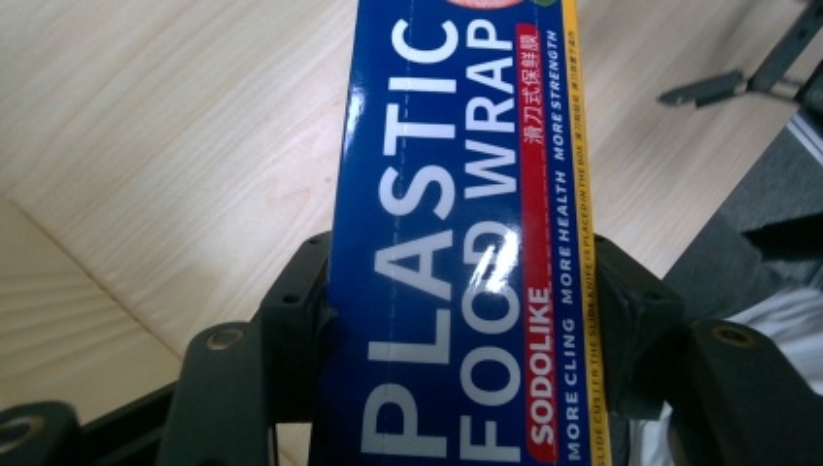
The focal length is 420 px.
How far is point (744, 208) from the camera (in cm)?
96.0
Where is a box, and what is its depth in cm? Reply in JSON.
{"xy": [460, 377], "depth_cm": 7.9}
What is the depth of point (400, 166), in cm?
9.2
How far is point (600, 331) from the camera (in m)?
0.08
